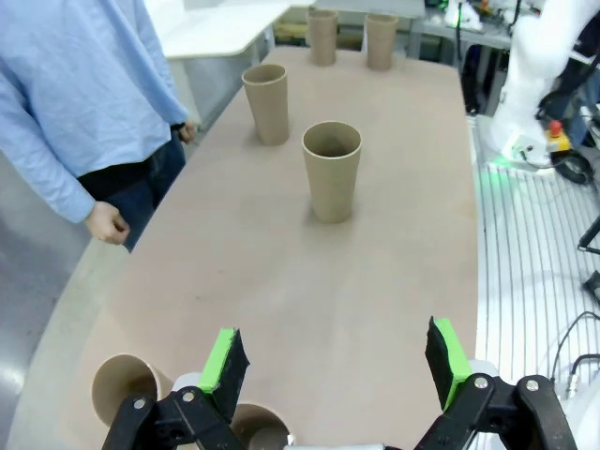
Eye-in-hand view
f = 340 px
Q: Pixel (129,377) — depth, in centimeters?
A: Approximately 32.9 centimeters.
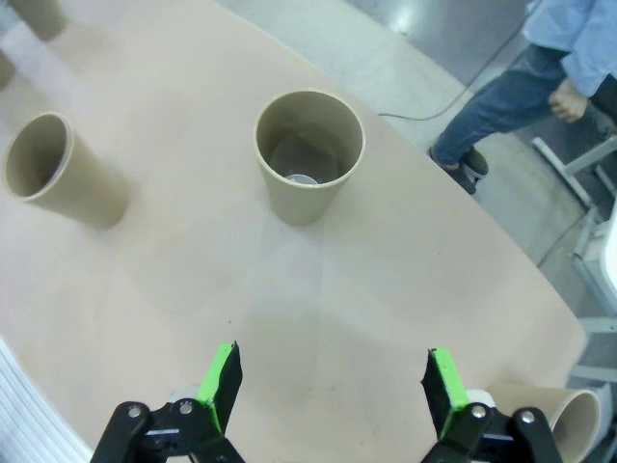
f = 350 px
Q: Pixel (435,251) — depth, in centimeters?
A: Approximately 41.6 centimeters.
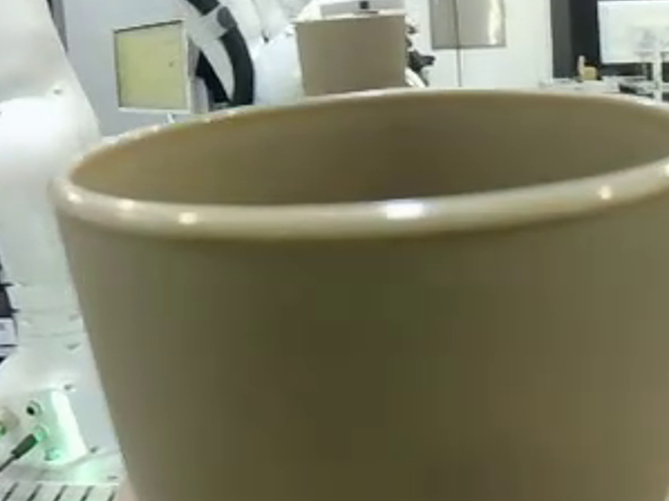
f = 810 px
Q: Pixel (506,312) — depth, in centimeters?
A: Approximately 6.2 centimeters.
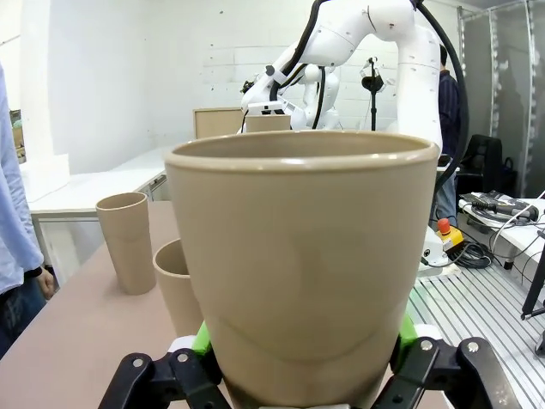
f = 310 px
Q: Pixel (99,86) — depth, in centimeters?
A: Approximately 205.0 centimeters.
